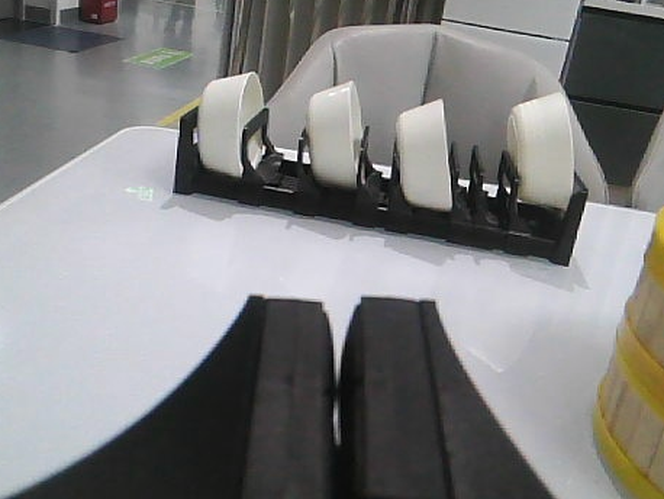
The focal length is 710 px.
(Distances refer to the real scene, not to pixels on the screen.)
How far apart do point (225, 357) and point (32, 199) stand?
623 mm

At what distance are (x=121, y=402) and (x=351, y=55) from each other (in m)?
0.71

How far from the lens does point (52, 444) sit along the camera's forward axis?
1.254ft

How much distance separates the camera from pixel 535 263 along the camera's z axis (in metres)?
0.70

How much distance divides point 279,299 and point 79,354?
0.38 m

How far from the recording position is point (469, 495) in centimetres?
7.5

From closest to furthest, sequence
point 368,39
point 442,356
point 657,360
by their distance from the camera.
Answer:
point 442,356, point 657,360, point 368,39

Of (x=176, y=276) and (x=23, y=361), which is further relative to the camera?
(x=176, y=276)

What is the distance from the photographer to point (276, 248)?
64.0 cm

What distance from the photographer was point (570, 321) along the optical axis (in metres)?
0.60

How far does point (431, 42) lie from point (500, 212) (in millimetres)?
395

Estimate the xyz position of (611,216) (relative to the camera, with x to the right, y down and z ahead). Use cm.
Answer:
(33.7, -4.0, 85.9)

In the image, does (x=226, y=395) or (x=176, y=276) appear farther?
(x=176, y=276)

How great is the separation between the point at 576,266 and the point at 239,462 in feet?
2.21

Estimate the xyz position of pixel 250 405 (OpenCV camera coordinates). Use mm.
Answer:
(-10, 18, 87)

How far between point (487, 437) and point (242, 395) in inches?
1.15

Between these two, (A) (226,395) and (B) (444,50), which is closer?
(A) (226,395)

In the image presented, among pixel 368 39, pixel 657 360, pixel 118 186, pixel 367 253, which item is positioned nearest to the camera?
pixel 657 360

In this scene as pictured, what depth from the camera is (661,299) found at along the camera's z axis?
0.39m

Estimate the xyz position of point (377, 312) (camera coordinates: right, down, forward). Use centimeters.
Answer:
(0.7, 1.0, 10.9)

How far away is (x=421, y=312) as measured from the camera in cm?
11.0

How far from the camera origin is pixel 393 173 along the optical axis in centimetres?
72.3

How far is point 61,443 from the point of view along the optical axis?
0.38m
